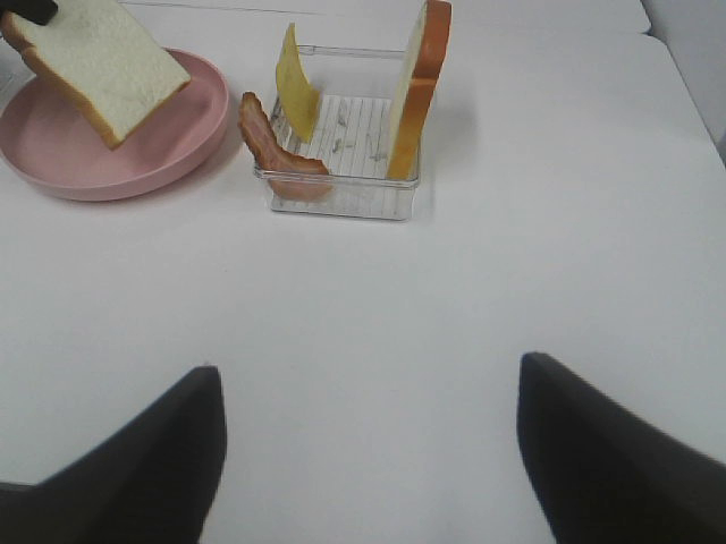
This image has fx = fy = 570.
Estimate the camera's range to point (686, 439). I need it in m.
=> 0.354 m
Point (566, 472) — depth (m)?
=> 0.098 m
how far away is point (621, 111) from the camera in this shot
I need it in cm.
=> 56.5 cm
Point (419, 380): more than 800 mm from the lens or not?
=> no
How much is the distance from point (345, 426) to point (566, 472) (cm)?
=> 27.4 cm
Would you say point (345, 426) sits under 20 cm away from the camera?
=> no
